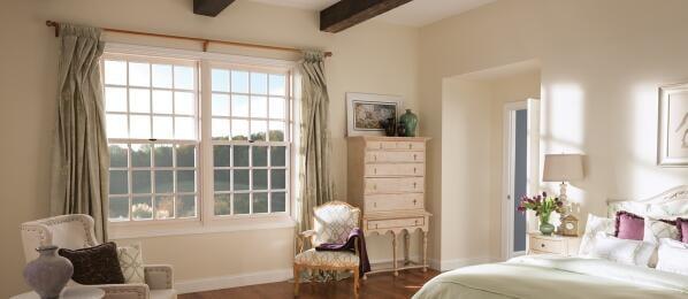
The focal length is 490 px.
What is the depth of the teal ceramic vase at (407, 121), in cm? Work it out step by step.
Opposite edges: (408, 108), (408, 136)
Real span ≈ 34.6 cm
Span in pixels = 136 - 108 = 28 px
Depth = focal length × real span / span in pixels = 490 × 34.6 / 28 = 605.5 cm
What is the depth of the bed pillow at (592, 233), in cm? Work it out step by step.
Opposite edges: (599, 216), (587, 256)
Real span ≈ 34.1 cm
Span in pixels = √((599 - 587)² + (256 - 216)²) = 42 px
Depth = focal length × real span / span in pixels = 490 × 34.1 / 42 = 397.8 cm
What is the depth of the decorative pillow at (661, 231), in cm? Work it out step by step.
Opposite edges: (644, 225), (679, 233)
Real span ≈ 25.4 cm
Span in pixels = √((679 - 644)² + (233 - 225)²) = 36 px
Depth = focal length × real span / span in pixels = 490 × 25.4 / 36 = 345.7 cm
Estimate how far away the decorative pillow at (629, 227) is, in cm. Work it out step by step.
Opposite edges: (614, 225), (644, 225)
Real span ≈ 23.0 cm
Span in pixels = 644 - 614 = 30 px
Depth = focal length × real span / span in pixels = 490 × 23.0 / 30 = 375.7 cm
